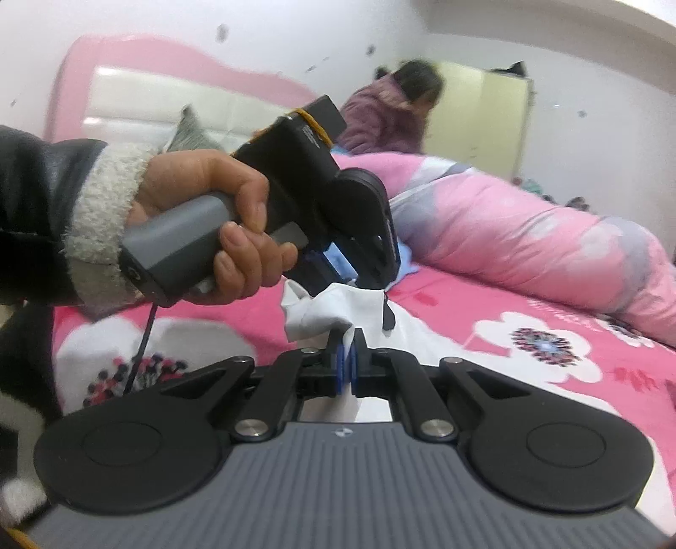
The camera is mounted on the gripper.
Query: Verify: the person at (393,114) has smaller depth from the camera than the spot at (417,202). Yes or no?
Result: No.
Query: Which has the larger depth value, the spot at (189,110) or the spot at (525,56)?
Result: The spot at (525,56).
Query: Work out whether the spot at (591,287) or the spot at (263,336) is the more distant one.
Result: The spot at (591,287).
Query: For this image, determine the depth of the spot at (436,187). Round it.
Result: 0.71 m.
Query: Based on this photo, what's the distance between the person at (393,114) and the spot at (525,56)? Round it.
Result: 2.11 m.
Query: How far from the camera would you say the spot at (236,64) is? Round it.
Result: 1.23 m.
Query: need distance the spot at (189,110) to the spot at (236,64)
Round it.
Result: 0.43 m.
